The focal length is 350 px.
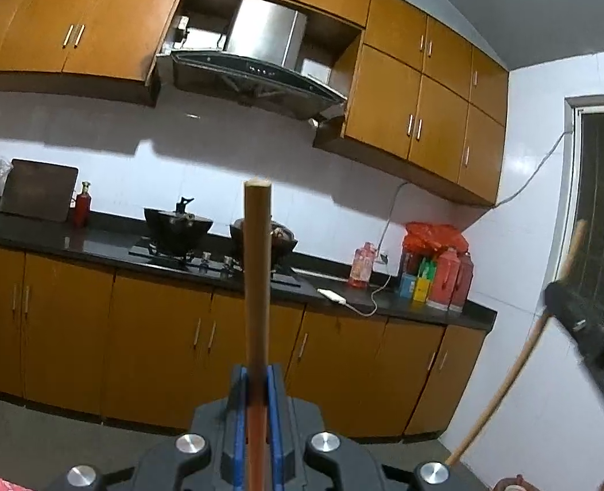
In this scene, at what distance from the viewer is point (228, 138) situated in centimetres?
178.0

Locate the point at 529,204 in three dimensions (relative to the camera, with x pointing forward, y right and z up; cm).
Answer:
(173.2, 131.9, 27.6)

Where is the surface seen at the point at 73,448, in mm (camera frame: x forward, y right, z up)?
(988, -874, -773)

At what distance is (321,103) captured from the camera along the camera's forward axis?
1.563 meters

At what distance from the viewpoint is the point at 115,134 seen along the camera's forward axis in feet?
5.189

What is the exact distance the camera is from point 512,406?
58.29 inches

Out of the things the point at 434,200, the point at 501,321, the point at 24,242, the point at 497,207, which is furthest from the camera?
the point at 434,200

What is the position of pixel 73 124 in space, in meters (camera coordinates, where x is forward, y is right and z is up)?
(1.497, -1.160, 0.682)

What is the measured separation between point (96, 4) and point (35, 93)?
2.079 feet

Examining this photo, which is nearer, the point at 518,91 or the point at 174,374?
the point at 174,374

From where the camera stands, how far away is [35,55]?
3.543 feet

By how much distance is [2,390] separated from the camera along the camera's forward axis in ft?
3.341

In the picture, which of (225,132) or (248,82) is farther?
(225,132)

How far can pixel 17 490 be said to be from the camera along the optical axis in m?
0.249

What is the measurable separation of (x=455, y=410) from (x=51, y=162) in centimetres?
268.4

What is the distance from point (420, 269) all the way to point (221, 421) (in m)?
2.153

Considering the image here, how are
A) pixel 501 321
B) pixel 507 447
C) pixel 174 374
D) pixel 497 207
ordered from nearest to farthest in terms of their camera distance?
pixel 174 374
pixel 507 447
pixel 501 321
pixel 497 207

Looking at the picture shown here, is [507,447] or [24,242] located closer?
[24,242]

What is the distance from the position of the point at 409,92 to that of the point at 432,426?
1.850 m

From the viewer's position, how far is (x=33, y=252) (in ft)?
3.380

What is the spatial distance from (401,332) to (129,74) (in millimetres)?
1680

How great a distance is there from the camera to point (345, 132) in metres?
1.599

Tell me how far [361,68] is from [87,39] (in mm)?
1285
